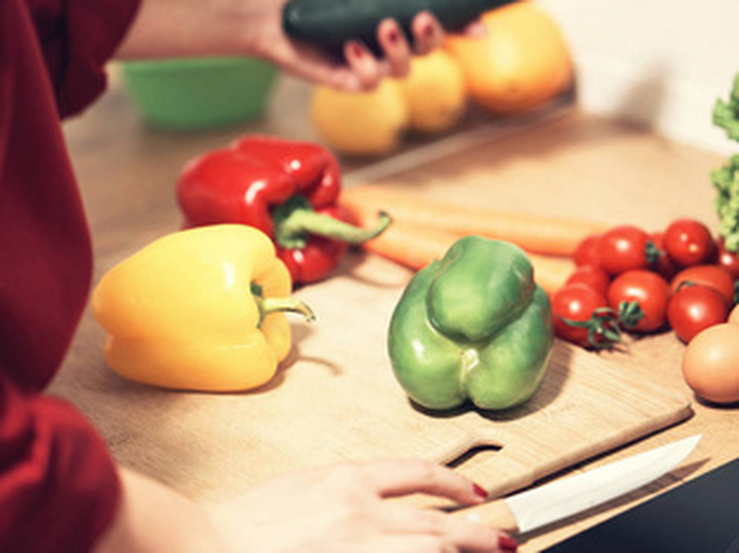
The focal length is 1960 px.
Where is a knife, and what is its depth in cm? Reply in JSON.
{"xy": [579, 490], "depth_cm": 102.5}
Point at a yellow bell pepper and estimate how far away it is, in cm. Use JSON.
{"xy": [199, 310], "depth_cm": 114.3}
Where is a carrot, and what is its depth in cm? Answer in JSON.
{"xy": [475, 220], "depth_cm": 132.1}
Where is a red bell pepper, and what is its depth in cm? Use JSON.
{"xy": [277, 199], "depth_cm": 125.6}
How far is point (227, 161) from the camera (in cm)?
127.4
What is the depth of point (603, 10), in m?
1.50
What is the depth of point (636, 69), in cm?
147.6
